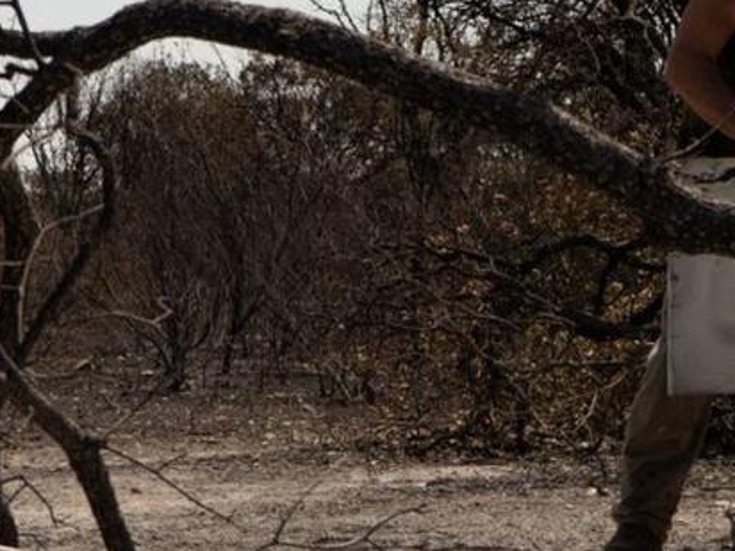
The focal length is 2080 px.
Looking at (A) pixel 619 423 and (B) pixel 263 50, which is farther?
(A) pixel 619 423

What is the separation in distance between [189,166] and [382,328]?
610cm

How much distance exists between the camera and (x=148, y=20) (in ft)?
14.6

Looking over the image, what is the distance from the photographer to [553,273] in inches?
358

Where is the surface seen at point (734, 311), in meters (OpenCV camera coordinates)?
(0.83, 0.08, 4.65)

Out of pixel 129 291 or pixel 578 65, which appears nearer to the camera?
pixel 578 65

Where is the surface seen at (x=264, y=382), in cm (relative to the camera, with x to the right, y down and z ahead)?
(-62, 65, 1280)

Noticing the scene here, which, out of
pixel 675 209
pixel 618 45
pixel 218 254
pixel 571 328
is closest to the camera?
pixel 675 209

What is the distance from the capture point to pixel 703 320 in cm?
465

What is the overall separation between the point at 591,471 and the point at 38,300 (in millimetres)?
5437

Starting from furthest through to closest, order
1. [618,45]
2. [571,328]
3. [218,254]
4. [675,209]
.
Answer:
[218,254] → [618,45] → [571,328] → [675,209]

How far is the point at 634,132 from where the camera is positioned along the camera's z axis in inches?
359

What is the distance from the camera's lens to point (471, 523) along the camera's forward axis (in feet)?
22.2

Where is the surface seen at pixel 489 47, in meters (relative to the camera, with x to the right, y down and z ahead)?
(0.73, -1.36, 12.36)

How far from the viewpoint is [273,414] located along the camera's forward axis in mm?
11117

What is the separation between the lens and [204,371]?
531 inches

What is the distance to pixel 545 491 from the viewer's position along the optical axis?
7.65 m

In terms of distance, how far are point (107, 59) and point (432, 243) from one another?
4585 mm

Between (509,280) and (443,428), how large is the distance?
145 cm

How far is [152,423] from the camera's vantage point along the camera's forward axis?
10804mm

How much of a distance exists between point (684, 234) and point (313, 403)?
7550 mm

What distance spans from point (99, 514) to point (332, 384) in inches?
291

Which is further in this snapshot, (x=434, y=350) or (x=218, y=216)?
(x=218, y=216)
